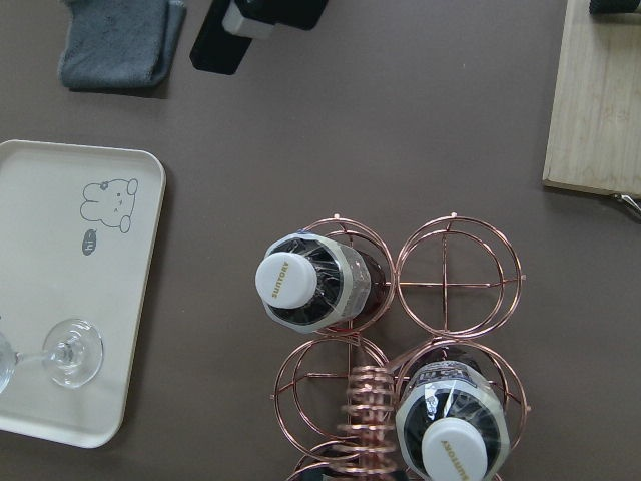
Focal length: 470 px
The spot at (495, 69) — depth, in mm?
466
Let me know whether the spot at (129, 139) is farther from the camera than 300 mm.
Yes
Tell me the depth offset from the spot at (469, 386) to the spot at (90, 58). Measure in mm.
239
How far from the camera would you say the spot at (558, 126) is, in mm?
438
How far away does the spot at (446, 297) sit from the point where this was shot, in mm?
436
